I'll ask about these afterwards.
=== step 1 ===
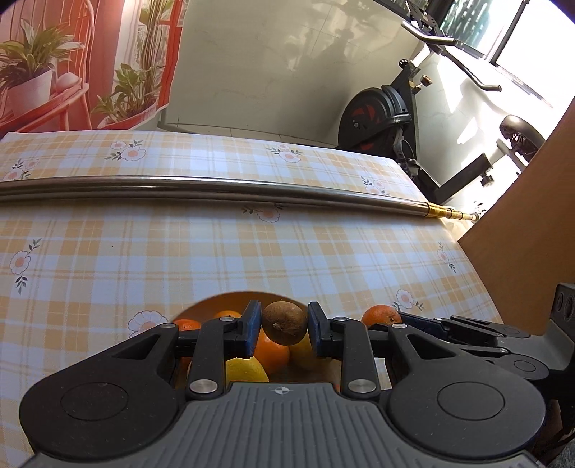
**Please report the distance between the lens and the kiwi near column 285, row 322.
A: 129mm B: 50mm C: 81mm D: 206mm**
A: 129mm

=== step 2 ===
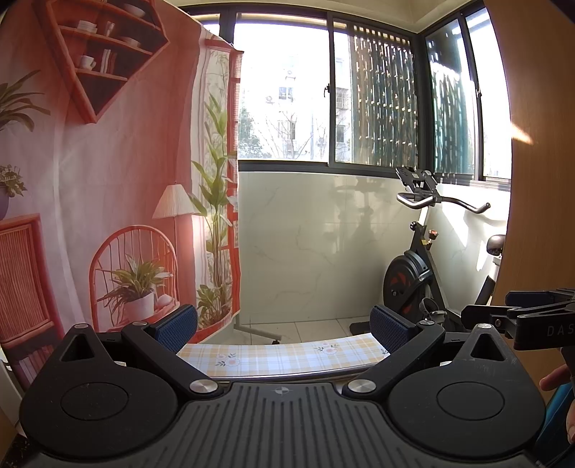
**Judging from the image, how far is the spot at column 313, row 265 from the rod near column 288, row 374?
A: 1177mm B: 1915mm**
A: 1177mm

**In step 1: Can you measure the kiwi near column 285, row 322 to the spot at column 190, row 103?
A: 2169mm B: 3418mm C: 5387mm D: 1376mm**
D: 1376mm

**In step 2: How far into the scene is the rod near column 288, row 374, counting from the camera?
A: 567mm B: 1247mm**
A: 567mm

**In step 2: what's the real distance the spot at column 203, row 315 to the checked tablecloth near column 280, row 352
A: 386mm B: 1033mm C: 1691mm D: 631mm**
D: 631mm

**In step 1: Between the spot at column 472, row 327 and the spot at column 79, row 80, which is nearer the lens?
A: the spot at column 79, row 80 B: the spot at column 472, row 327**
B: the spot at column 472, row 327

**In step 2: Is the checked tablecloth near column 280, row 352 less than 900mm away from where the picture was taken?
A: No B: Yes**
B: Yes

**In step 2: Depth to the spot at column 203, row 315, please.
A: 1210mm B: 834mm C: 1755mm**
A: 1210mm

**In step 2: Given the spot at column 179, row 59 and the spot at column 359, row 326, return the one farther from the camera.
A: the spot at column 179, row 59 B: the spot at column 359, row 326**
B: the spot at column 359, row 326

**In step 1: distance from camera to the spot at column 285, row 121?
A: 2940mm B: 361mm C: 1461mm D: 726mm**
C: 1461mm

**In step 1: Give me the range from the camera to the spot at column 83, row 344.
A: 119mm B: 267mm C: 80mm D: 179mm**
D: 179mm

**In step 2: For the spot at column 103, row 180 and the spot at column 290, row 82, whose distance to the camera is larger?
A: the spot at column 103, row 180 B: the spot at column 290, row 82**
B: the spot at column 290, row 82

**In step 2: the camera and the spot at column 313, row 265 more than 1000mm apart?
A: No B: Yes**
B: Yes

